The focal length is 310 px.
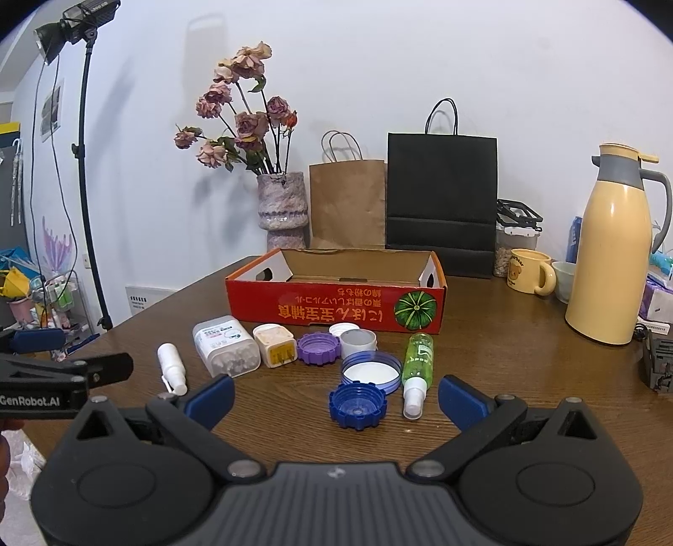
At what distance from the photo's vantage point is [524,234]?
2.005ft

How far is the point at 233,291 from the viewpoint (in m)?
0.474

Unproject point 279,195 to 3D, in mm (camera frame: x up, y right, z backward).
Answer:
(272, -147, -748)

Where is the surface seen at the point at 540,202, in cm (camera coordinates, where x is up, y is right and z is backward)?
(26.7, 53.4, -66.7)

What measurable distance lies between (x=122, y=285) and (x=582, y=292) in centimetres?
168.9

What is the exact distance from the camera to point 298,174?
2.483ft

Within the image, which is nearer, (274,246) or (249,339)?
(249,339)

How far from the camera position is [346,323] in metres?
0.443

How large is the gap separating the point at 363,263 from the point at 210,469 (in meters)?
0.611

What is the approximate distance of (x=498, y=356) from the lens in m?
0.370

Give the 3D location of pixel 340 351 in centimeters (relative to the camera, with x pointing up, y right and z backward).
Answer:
(-5.9, 0.4, -38.3)

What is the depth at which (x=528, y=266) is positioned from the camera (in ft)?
1.838

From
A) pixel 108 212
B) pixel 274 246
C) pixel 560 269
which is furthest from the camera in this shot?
pixel 108 212

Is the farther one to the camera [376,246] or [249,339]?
[376,246]

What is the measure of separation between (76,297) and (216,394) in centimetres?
201.6

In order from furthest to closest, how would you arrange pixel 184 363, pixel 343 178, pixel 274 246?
pixel 274 246 → pixel 343 178 → pixel 184 363

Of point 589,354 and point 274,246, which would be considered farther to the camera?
point 274,246

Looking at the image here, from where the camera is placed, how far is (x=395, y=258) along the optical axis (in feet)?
2.070

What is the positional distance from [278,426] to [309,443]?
0.126 feet

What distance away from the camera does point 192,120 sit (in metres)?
0.856

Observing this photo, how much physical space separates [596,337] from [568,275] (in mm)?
166

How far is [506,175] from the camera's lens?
0.673 meters

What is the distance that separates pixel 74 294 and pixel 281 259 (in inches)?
64.27
